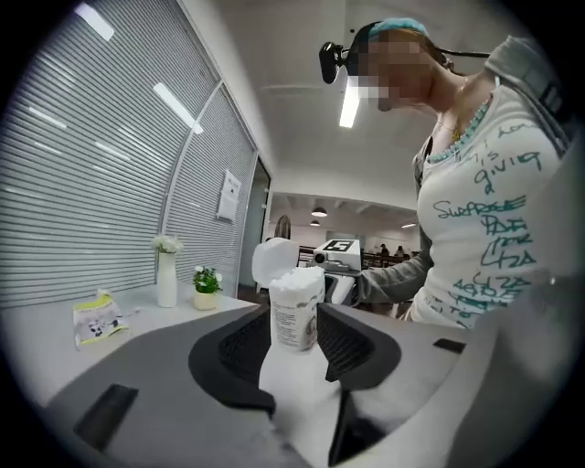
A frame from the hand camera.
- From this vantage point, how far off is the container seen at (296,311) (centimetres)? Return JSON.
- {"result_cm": 10.1}
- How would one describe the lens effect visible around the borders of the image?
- Wide-angle fisheye distortion with dark corners
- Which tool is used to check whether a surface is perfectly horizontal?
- A spirit level
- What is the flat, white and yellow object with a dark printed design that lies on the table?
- It appears to be a small printed packet or pouch.
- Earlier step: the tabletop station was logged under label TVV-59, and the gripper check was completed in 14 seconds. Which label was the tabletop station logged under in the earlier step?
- TVV-59
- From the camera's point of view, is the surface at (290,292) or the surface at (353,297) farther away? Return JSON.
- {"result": "surface at (353,297)"}
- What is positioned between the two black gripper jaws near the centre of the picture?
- It is a white cylindrical container with printed text and an open lid.
